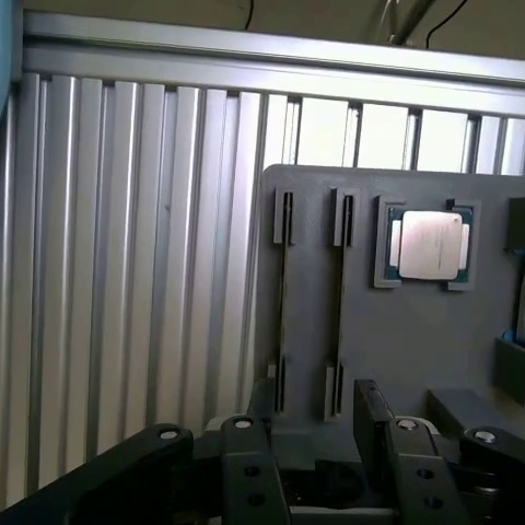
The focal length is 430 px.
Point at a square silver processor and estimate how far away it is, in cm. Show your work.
Location: (431, 246)
Endpoints: (427, 211), (427, 279)
Size in pixels = 279 - 211 = 68 px
Real size: about 4.2 cm
Depth = focal length * real size / size in pixels = 430 * 4.2 / 68 = 26.6 cm
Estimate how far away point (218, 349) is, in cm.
29.2
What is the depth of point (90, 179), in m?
0.280
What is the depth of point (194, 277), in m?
0.287
